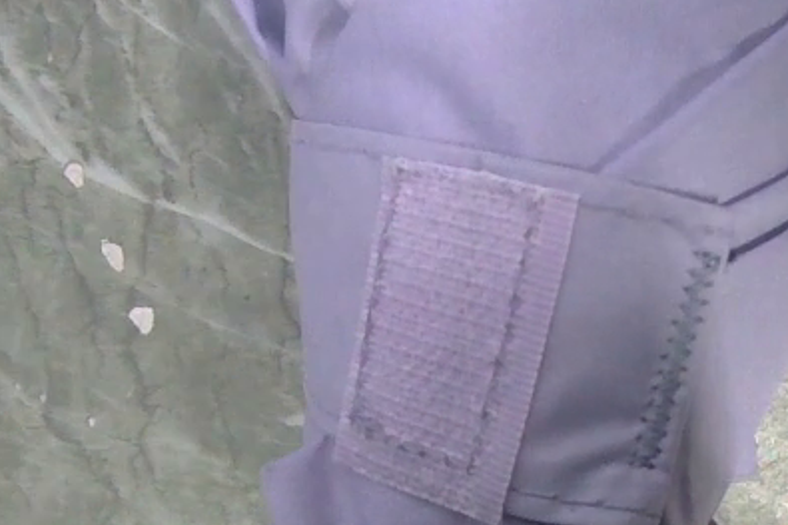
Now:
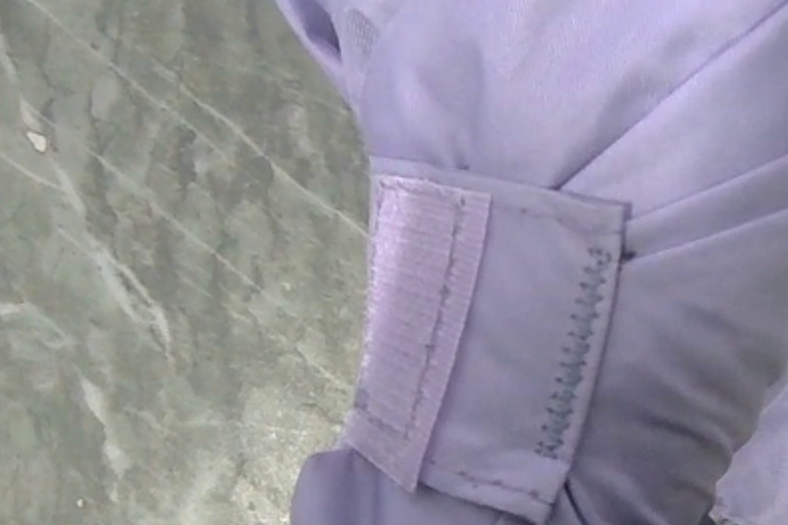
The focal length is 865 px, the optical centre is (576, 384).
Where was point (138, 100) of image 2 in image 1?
hidden
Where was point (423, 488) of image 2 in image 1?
moved
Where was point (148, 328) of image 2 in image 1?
hidden
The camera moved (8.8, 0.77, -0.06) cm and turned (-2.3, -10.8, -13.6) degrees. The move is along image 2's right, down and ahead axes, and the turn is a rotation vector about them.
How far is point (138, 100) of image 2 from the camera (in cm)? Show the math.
Same point in image 1: hidden, so can't triangulate
Depth by eye ≈ 14.2 cm
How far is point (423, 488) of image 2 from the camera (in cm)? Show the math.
Same point in image 1: it moved, so can't triangulate
Depth by eye ≈ 8.1 cm
